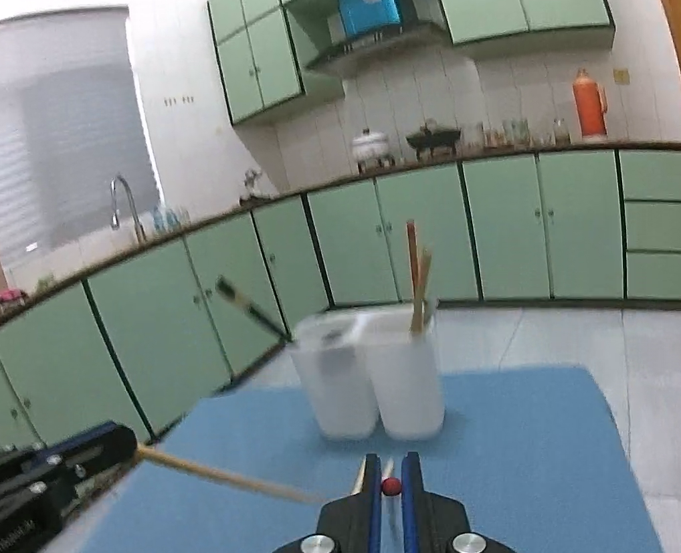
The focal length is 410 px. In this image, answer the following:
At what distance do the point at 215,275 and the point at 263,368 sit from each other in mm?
524

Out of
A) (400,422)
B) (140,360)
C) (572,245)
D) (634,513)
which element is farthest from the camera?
(572,245)

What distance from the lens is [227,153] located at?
2.62 metres

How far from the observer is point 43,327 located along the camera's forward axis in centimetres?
117.3

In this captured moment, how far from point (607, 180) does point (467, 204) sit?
2.213 feet

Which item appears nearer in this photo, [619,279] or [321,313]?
[619,279]

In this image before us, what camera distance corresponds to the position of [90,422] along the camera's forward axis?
4.154ft

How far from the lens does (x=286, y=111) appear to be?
265.8 centimetres

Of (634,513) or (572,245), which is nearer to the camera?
(634,513)

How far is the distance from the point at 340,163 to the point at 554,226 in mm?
1588

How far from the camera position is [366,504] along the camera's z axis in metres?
0.09

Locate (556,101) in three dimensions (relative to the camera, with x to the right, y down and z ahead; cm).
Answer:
(114.7, -104.8, 194.1)

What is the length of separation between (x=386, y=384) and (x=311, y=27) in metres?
2.67

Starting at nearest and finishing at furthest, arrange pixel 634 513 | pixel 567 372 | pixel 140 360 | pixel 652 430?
pixel 634 513 → pixel 567 372 → pixel 652 430 → pixel 140 360

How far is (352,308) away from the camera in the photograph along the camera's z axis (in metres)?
2.49

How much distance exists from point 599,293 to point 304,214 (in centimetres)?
164.5

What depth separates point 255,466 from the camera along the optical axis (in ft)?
1.39

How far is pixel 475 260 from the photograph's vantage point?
1965 mm

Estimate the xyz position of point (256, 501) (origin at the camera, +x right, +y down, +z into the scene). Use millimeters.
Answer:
(-91, 220, 363)

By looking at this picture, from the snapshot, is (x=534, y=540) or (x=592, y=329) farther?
(x=592, y=329)

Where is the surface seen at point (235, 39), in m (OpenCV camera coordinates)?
(-0.743, -1.636, 2.399)

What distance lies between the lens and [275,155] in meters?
3.00

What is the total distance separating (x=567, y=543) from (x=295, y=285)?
212.3 cm
